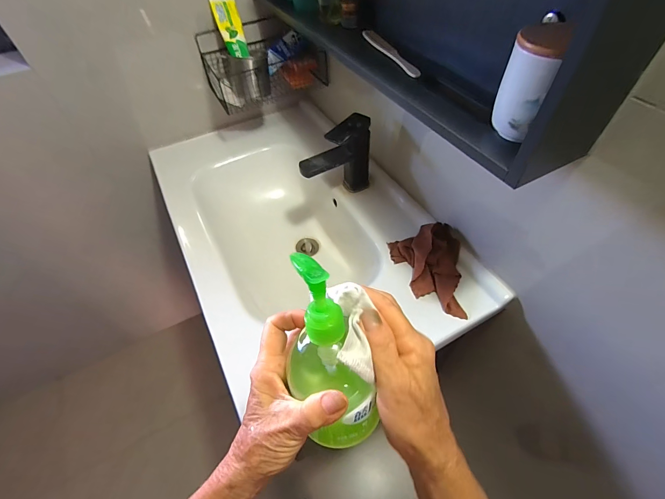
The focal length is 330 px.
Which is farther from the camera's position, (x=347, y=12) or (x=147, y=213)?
(x=147, y=213)

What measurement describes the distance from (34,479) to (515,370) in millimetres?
1773

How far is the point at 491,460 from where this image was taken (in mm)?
1299

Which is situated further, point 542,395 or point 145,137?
point 542,395

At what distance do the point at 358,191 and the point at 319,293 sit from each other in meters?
0.560

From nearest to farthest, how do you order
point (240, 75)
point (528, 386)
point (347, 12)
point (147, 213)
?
1. point (347, 12)
2. point (240, 75)
3. point (147, 213)
4. point (528, 386)

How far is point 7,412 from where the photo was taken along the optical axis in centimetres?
120.4

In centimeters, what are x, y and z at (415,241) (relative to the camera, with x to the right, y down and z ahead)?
(15.6, -1.5, 61.2)

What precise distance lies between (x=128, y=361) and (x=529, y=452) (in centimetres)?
155.2

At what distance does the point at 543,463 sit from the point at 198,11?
1859mm

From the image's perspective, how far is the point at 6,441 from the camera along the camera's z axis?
1.164m

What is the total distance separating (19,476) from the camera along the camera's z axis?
1.128m

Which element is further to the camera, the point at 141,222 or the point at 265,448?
the point at 141,222

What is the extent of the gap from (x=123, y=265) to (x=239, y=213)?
0.635 metres

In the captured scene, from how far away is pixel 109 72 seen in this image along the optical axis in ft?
2.961

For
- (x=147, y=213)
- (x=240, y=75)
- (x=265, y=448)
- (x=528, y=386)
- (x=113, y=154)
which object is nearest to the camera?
(x=265, y=448)

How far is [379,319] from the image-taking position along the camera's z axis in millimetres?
238

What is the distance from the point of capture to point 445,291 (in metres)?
0.567

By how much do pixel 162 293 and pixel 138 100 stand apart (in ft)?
2.245

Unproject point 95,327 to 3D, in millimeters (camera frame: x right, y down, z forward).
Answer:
(-907, 298, 1254)

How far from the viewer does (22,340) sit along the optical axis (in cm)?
117.2

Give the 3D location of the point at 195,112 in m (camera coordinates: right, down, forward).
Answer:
(-0.455, -0.456, 1.091)

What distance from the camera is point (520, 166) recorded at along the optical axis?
321 mm
